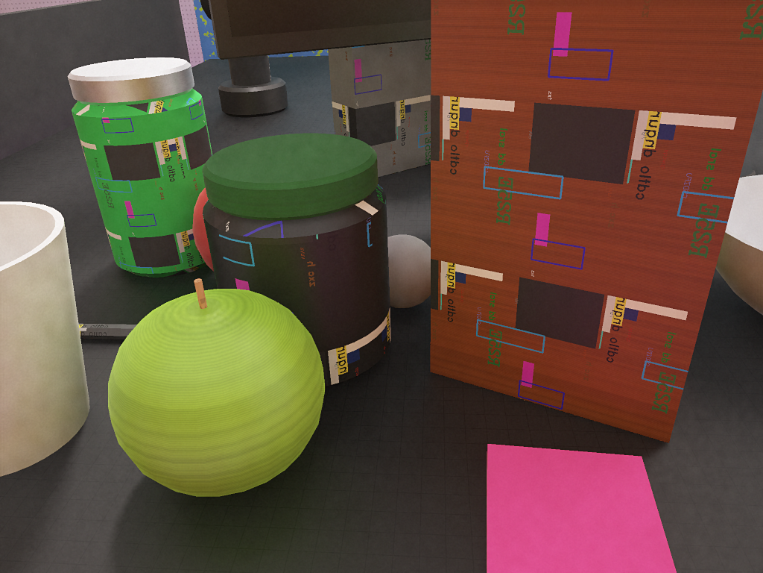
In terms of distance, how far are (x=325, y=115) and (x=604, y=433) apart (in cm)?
58.1

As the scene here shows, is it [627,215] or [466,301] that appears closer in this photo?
[627,215]

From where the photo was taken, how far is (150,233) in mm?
350

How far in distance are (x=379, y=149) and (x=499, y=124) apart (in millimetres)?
309

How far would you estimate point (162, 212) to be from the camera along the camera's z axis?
346 millimetres

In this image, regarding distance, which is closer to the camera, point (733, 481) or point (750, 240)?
point (733, 481)

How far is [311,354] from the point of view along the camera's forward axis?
0.209 metres

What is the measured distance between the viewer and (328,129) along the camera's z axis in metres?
0.669

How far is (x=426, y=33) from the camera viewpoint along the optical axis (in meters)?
0.394

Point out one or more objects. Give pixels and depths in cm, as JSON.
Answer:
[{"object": "ball", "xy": [408, 271], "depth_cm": 30.3}]

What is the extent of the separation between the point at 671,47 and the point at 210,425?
0.578 feet

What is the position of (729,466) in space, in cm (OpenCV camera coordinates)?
(12.9, 6.7, 22.1)

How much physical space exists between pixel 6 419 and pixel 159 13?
1.039 m

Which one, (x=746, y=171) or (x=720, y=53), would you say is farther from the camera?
(x=746, y=171)

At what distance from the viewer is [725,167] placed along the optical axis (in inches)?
7.06

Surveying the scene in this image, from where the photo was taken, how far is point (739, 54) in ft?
0.542

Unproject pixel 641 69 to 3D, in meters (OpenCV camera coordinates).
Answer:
(0.078, -0.065, 0.179)

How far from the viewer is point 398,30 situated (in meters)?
0.386
